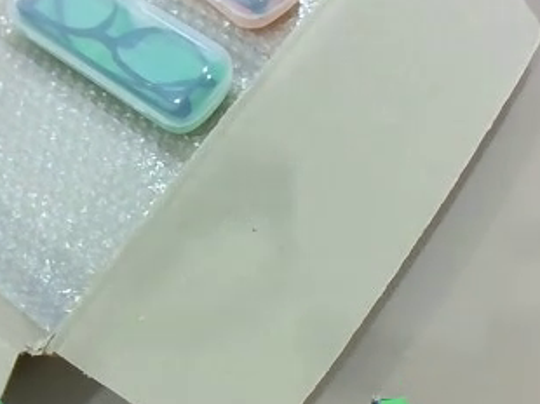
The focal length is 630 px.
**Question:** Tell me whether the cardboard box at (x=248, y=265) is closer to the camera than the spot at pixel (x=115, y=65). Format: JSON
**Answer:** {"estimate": true}

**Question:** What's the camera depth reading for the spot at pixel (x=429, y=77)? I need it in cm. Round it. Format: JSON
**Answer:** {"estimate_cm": 34}

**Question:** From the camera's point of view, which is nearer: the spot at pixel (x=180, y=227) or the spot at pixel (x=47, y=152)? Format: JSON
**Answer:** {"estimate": "spot at pixel (x=180, y=227)"}

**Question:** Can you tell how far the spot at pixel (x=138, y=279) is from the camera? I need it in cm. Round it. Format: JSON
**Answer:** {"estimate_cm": 28}

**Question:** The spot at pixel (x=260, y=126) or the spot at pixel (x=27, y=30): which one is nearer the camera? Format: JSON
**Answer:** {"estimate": "spot at pixel (x=260, y=126)"}

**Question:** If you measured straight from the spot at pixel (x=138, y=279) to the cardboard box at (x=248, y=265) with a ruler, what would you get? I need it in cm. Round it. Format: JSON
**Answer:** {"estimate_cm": 5}

